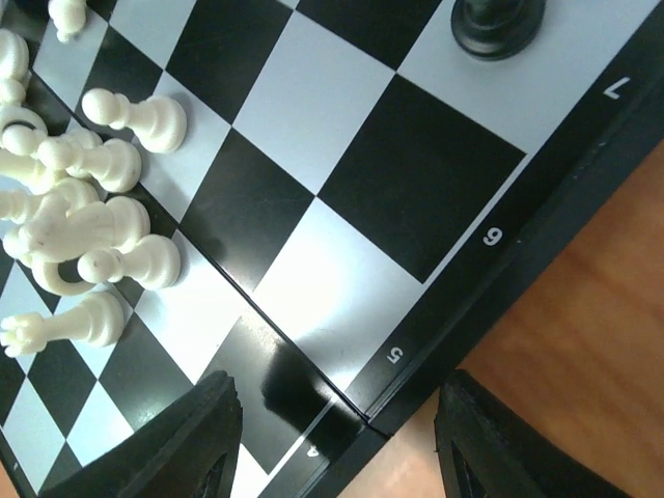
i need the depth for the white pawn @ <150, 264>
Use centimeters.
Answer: 11.2 cm.
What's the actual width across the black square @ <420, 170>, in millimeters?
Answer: 33 mm.
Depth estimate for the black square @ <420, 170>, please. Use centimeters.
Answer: 8.8 cm.
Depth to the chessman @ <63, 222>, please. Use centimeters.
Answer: 11.1 cm.
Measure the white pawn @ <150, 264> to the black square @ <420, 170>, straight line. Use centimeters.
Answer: 7.7 cm.
